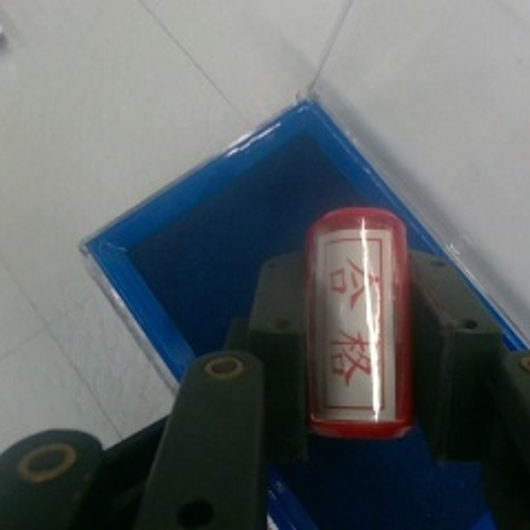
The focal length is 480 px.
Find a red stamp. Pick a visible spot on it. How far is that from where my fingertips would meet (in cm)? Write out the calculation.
Where the fingertips would meet: at (348, 292), depth ~ 11.2 cm
Red stamp: at (356, 321), depth ~ 8.8 cm
Forward = object depth - fingertip depth = 8.8 - 11.2 = -2.4 cm
Right of the fingertips ~ 0.0 cm
Down from the fingertips ~ 0.4 cm
Distance = sqrt(forward**2 + right**2 + down**2) = sqrt((-2.4)**2 + 0.0**2 + 0.4**2) = 2.4 cm
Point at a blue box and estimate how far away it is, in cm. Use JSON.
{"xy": [208, 237], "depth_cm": 14.1}
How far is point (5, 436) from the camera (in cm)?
14.0
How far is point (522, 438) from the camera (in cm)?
6.1
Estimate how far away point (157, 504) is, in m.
0.05
